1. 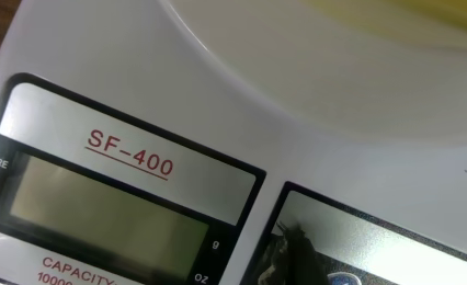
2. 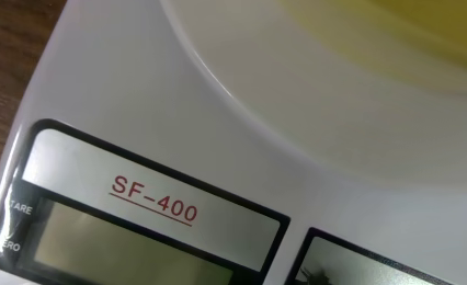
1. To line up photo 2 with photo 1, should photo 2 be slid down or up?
up
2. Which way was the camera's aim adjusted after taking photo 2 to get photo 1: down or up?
down
